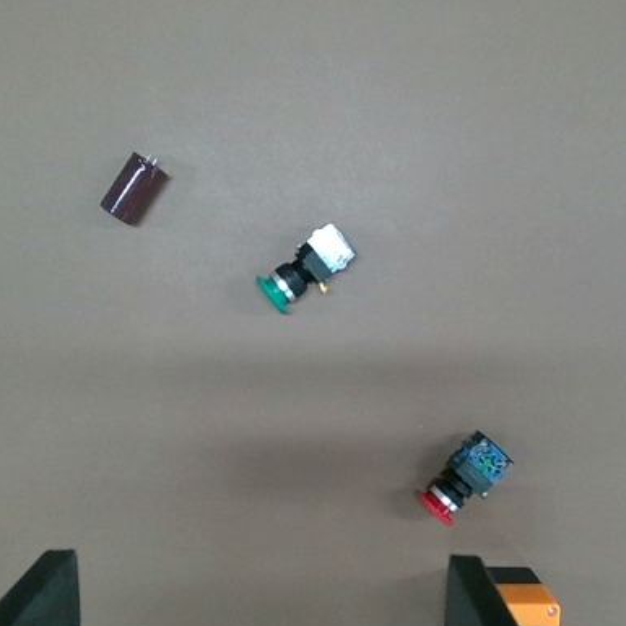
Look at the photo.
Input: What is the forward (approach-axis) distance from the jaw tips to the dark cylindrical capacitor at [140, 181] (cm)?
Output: 35.1 centimeters
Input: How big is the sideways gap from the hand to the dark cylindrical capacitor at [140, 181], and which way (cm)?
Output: left 11.9 centimeters
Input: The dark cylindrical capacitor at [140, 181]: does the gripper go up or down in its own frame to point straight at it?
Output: up
